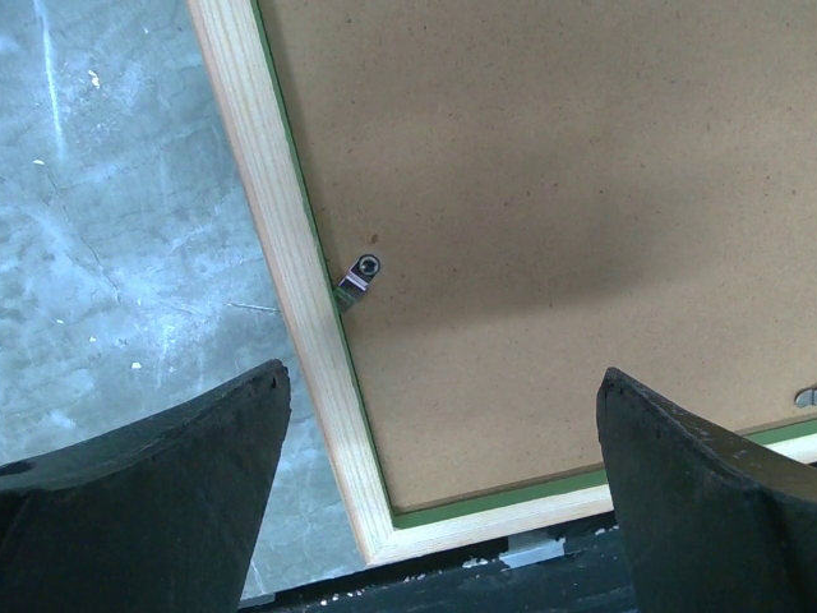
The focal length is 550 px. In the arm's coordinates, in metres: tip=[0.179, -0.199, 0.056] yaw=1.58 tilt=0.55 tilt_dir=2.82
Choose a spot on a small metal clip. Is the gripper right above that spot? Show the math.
Small metal clip: at (356, 281)
Spot straight below the gripper: (422, 312)
Gap right in the picture: about -0.022 m
Gap up in the picture: about 0.013 m
Picture right, in the arm's axes = (cos(yaw), sin(yaw)) = (cos(1.58), sin(1.58)) = (-0.009, 1.000)
Picture up, in the arm's axes = (-sin(yaw), cos(yaw)) = (-1.000, -0.009)
Move = gap right * picture right + gap up * picture up = -0.022 * (-0.009, 1.000) + 0.013 * (-1.000, -0.009) = (-0.013, -0.022) m
New position = tip + move = (0.179, -0.199) + (-0.013, -0.022) = (0.166, -0.221) m
Length of the move = sqrt((-0.013)^2 + (-0.022)^2) = 0.026 m
Lined up (within 0.02 m)? 0.026 >= 0.02, so no
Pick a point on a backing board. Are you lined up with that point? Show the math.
Backing board: at (672, 190)
Spot straight below the gripper: (422, 312)
Gap right in the picture: about 0.086 m
Gap up in the picture: about 0.040 m
Picture right, in the arm's axes = (cos(yaw), sin(yaw)) = (cos(1.58), sin(1.58)) = (-0.009, 1.000)
Picture up, in the arm's axes = (-sin(yaw), cos(yaw)) = (-1.000, -0.009)
Move = gap right * picture right + gap up * picture up = 0.086 * (-0.009, 1.000) + 0.040 * (-1.000, -0.009) = (-0.041, 0.086) m
New position = tip + move = (0.179, -0.199) + (-0.041, 0.086) = (0.138, -0.113) m
Length of the move = sqrt((-0.041)^2 + 0.086^2) = 0.095 m
Lined up (within 0.02 m)? 0.095 >= 0.02, so no
